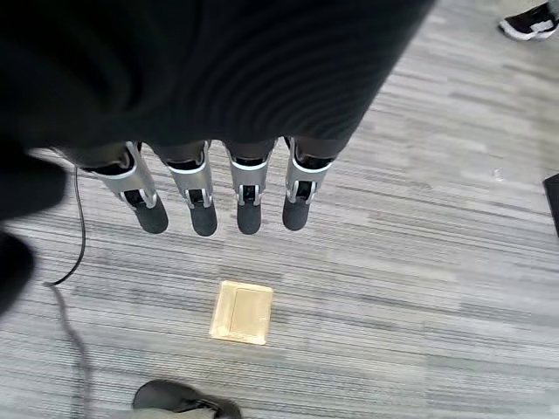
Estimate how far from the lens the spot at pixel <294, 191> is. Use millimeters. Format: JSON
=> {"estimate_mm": 134}
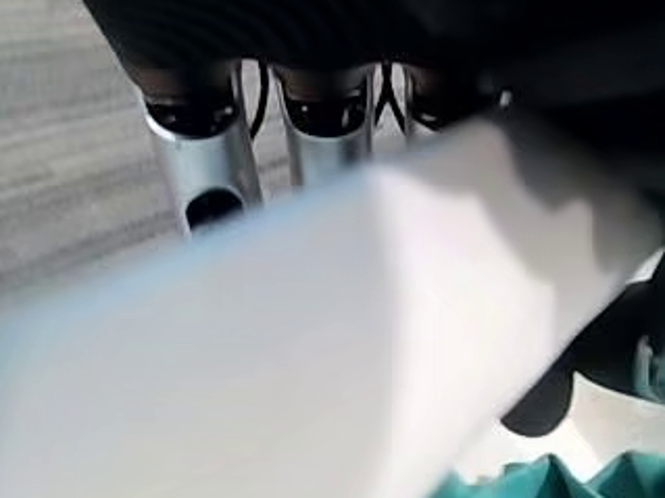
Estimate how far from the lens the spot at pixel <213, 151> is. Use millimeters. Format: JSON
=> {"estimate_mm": 126}
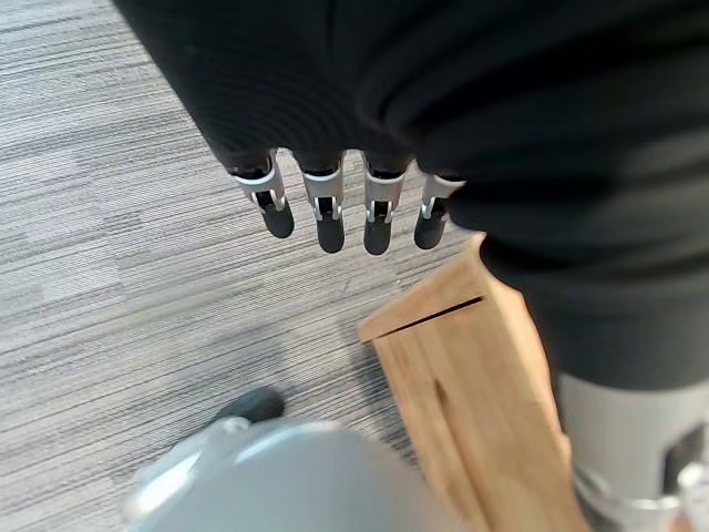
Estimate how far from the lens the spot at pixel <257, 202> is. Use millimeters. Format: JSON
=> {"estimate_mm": 159}
